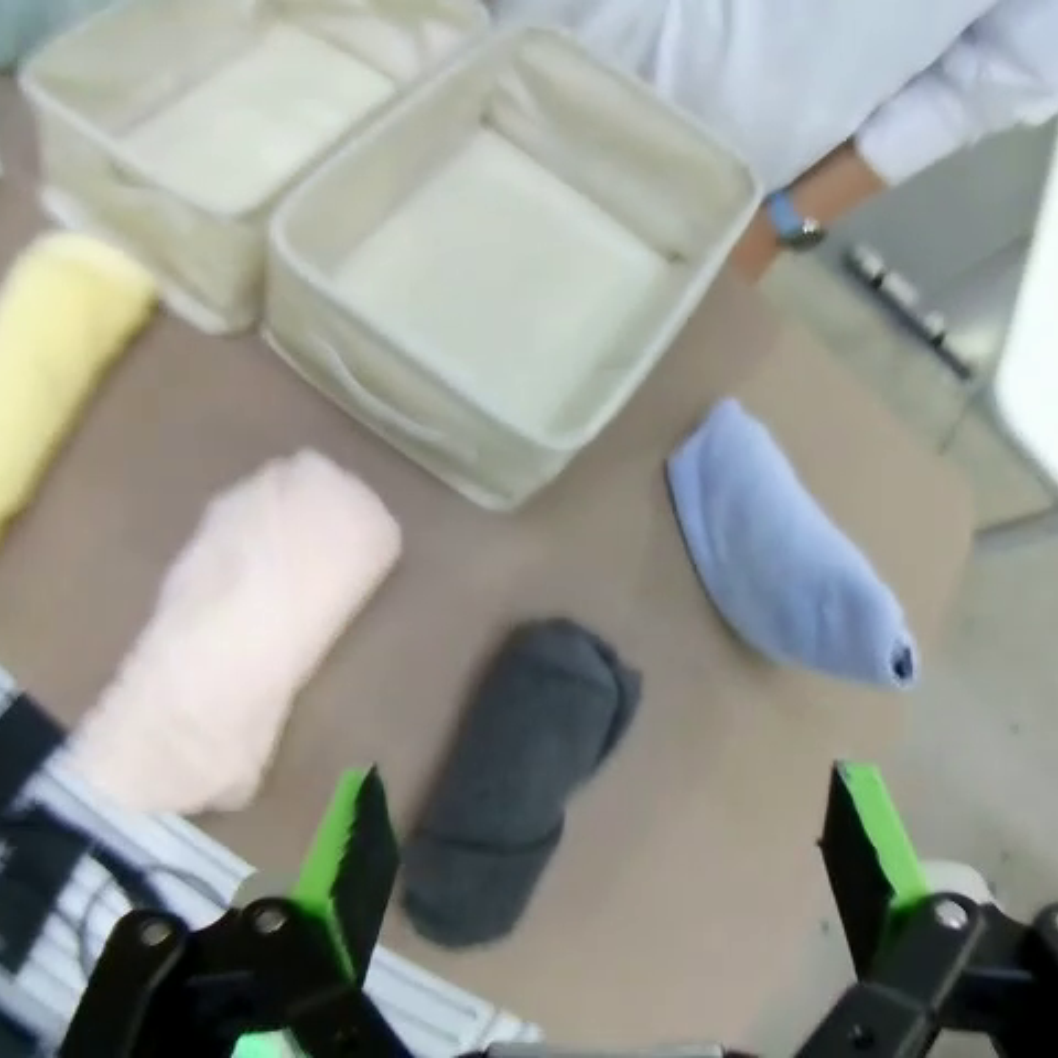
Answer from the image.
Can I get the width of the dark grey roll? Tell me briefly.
Probably around 0.081 m.

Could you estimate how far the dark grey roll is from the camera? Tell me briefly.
0.438 m.

